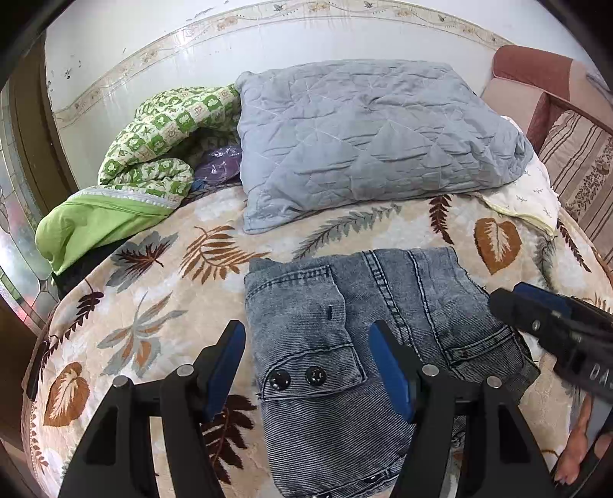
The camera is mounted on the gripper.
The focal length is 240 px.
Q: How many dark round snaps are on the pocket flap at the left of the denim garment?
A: There are two dark round snaps on the pocket flap.
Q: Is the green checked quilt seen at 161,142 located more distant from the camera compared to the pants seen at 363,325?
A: yep
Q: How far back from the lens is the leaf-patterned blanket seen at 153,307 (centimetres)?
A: 29.1 cm
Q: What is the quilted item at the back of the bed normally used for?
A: Resting your head on
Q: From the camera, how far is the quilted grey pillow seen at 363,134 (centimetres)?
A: 34.2 cm
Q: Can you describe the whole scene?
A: A folded denim garment lies on a bed covered with a leaf-patterned cloth, with a grey quilted pillow behind it and a bunched green and white patterned cloth to the left. Black gripper arms with blue pads reach in from the bottom and right, and part of a person's hand shows at the right edge.
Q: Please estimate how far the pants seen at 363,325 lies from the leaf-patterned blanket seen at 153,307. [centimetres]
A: 29.2 cm
